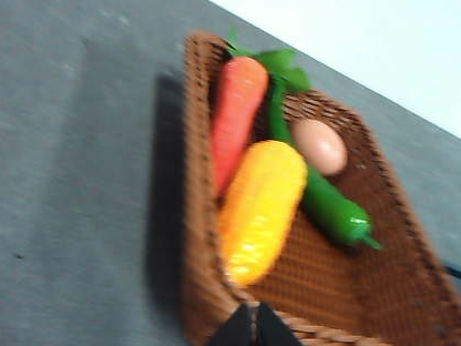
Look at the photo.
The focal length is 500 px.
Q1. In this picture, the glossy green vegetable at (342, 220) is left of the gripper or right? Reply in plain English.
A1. The lateral correction needed for the glossy green vegetable at (342, 220) is to the right.

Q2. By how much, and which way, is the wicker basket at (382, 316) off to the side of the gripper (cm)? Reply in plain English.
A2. To line the gripper up with the wicker basket at (382, 316), it needs to move 8.7 cm right.

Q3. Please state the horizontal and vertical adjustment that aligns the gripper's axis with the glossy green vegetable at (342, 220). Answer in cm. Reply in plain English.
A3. The sideways and vertical offset from the gripper's axis to the glossy green vegetable at (342, 220) is 6.5 cm right and 7.8 cm down.

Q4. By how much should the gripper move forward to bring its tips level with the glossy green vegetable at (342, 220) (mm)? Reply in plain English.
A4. The fingertips would come level with the glossy green vegetable at (342, 220) after a forward move of 241 mm.

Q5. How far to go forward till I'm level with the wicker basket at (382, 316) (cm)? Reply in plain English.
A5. Measured along the approach axis, the fingertips are short of the wicker basket at (382, 316) by 19.0 cm.

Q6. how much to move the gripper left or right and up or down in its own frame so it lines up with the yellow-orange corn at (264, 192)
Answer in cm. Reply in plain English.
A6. The alignment correction needed for the yellow-orange corn at (264, 192) in the end effector's frame is 0.5 cm right and 3.3 cm down.

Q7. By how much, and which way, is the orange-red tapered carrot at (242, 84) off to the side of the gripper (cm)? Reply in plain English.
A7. The left/right displacement of the orange-red tapered carrot at (242, 84) relative to the tool tip is 1.1 cm left.

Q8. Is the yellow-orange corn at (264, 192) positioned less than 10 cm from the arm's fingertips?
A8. No.

